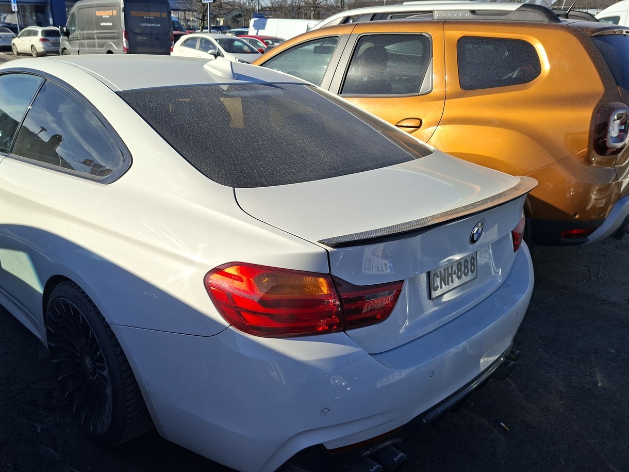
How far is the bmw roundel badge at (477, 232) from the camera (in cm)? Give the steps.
Endpoints: (480, 221), (473, 244)
Actual size ≈ 7.2 cm
Size in the image = √((480 - 473)² + (244 - 221)²) = 24 px
Focal length ≈ 490 px
Depth = focal length · actual size / size in the image = 490 · 7.2 / 24 = 147.0 cm
